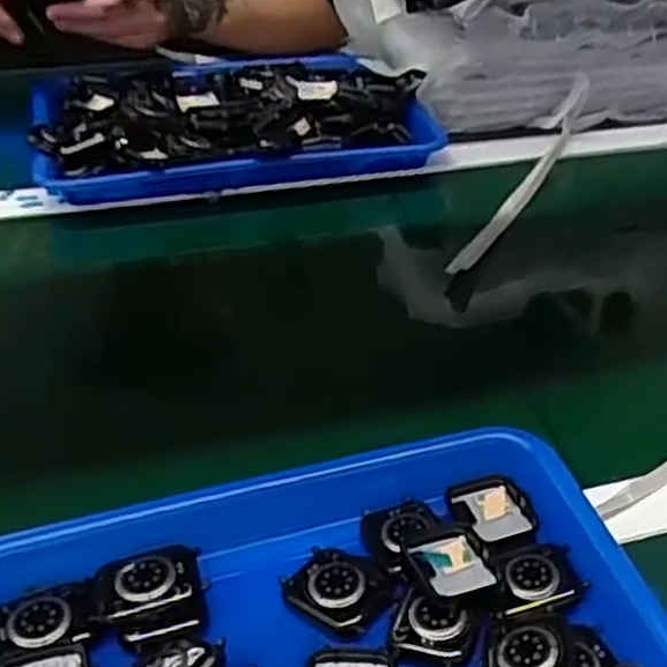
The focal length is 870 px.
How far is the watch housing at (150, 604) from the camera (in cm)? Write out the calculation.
Edge pixels: (96, 614), (202, 584)
True span ≈ 4.7 cm
Apparent span = √((202 - 96)² + (614 - 584)²) = 110 px
Distance from the camera = focal length · true span / apparent span = 870 · 4.7 / 110 = 37.2 cm
